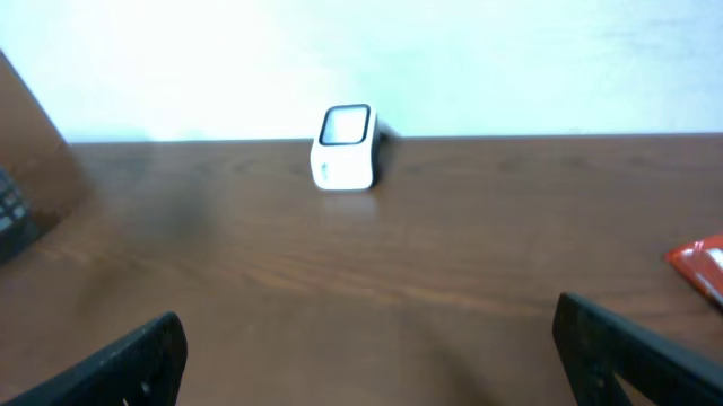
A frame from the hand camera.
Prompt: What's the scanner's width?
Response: 3.6 inches

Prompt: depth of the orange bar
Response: 12.3 inches

